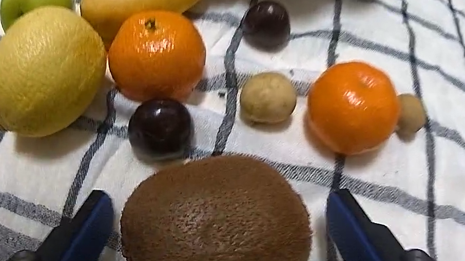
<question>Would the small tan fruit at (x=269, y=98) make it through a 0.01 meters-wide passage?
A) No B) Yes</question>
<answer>A</answer>
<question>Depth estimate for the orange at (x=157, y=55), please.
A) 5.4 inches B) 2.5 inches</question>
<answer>A</answer>
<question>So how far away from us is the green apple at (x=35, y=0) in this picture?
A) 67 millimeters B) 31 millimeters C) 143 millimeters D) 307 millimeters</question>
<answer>C</answer>
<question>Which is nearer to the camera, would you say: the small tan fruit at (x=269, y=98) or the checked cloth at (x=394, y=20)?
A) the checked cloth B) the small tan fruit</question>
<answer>B</answer>
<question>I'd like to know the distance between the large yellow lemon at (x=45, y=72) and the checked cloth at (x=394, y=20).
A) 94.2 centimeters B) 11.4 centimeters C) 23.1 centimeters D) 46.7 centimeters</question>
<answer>C</answer>
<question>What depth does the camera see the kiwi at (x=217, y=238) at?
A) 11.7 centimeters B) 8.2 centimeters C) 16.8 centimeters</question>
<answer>B</answer>
